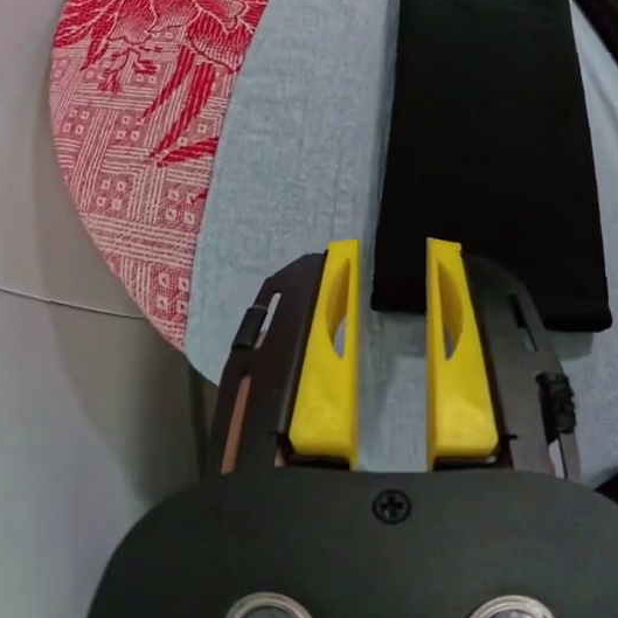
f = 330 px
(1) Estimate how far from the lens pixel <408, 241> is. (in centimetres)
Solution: ~20.8 cm
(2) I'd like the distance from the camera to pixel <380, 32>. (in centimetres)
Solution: ~23.5 cm
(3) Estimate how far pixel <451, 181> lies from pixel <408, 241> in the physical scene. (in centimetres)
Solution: ~6.0 cm
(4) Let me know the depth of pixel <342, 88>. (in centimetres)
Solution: ~22.7 cm
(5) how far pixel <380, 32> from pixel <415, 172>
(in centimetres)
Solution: ~16.4 cm
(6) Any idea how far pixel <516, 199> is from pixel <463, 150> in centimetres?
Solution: ~5.8 cm
